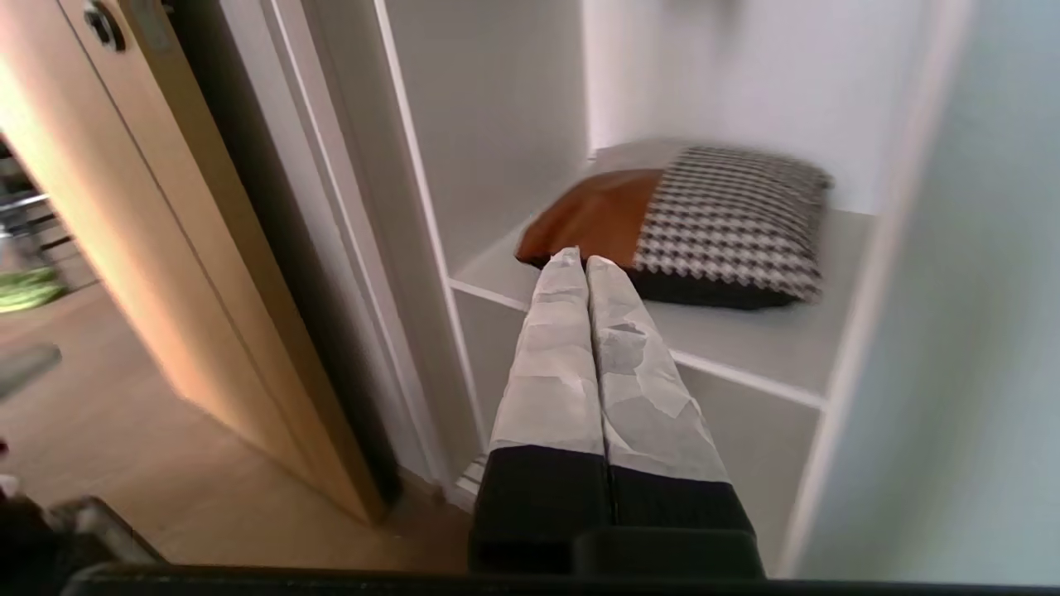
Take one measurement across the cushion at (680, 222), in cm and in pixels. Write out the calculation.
Actual size ≈ 37.5 cm
Edges: (547, 209), (816, 237)
Apparent size = √((816 − 547)² + (237 − 209)²) = 270 px
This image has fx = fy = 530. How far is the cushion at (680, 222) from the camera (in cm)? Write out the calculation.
Distance from the camera = focal length × actual size ÷ apparent size = 530 × 37.5 ÷ 270 = 73.6 cm
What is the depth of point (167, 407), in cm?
154.5
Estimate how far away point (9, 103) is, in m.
0.964
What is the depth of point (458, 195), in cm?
84.4
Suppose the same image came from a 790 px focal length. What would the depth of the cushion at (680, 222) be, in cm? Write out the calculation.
Distance from the camera = focal length × actual size ÷ apparent size = 790 × 37.5 ÷ 270 = 109.7 cm
